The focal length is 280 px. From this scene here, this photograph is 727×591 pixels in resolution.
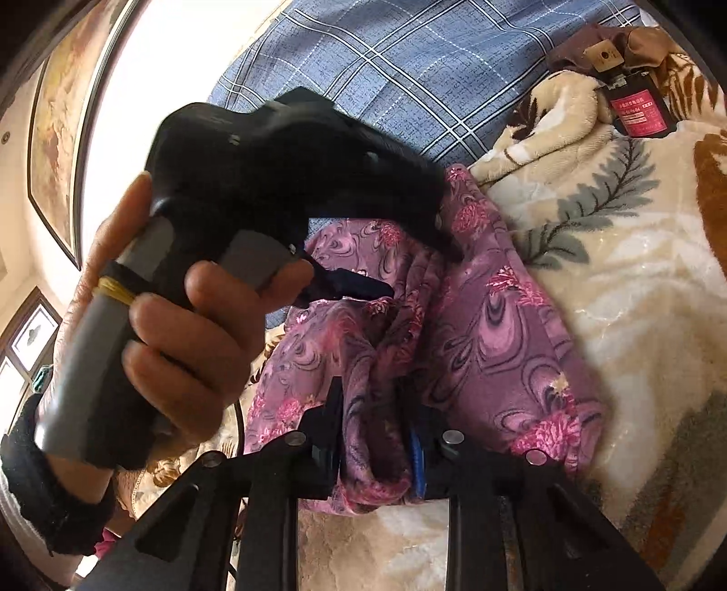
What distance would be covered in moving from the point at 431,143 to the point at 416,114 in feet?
0.115

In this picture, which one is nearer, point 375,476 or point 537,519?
point 537,519

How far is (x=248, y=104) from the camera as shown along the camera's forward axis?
28.1cm

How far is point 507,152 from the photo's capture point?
0.187 m

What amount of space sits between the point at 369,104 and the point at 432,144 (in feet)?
0.267

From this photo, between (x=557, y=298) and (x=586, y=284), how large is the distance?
0.017m

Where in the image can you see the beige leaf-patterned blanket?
(636, 318)

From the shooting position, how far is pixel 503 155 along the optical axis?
0.630 feet

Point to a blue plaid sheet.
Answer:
[386,68]

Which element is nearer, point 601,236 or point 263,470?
point 263,470

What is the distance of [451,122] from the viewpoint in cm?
21.7

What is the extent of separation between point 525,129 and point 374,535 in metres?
0.315

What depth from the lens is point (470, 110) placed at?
0.659 feet

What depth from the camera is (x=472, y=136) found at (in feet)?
0.709

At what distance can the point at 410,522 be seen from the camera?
99 mm

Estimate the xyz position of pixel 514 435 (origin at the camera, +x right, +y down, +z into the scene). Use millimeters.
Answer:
(54, 46, 84)

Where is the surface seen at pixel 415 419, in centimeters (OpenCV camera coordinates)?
(1.7, 3.8, 9.1)

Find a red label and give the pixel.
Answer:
[636,108]

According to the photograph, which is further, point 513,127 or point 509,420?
point 513,127

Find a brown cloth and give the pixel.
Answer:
[586,41]

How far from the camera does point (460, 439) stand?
76 millimetres
